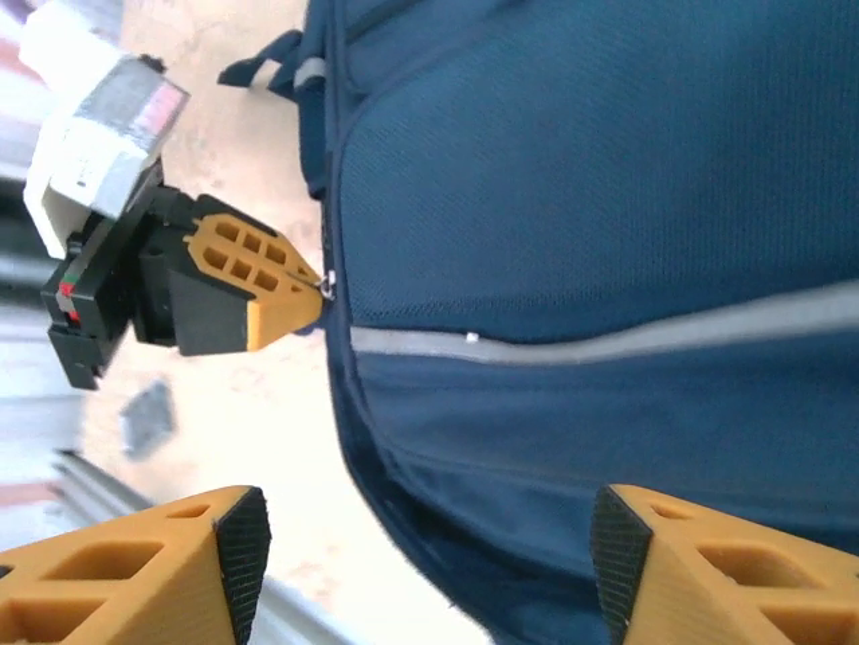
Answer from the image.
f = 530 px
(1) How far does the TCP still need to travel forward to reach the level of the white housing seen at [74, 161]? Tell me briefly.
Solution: About 0.106 meters.
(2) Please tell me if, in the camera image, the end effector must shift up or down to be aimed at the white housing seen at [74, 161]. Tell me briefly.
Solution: It's up.
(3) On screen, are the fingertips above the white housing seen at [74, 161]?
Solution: No.
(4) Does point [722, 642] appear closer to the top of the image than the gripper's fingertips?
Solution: No.
